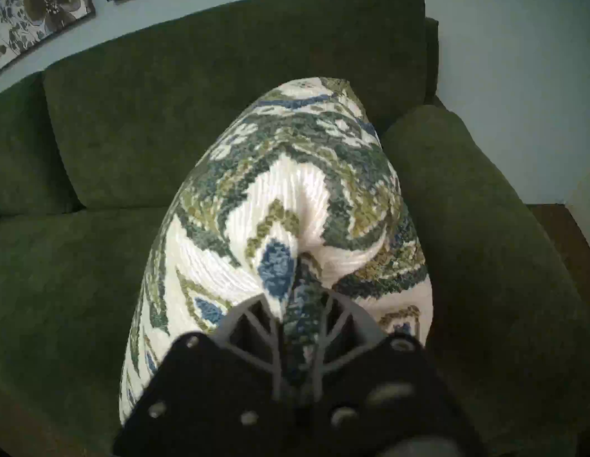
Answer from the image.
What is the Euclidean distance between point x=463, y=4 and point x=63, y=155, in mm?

Approx. 1256 millimetres.

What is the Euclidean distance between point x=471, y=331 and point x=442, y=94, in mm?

Approx. 896 millimetres.

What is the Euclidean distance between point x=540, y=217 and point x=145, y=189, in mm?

Approx. 1570 millimetres.

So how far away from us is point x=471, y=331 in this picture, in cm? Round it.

Approx. 19 centimetres.

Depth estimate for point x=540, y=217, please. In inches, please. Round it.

Approx. 43 inches.

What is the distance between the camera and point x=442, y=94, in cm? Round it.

Approx. 83 centimetres.

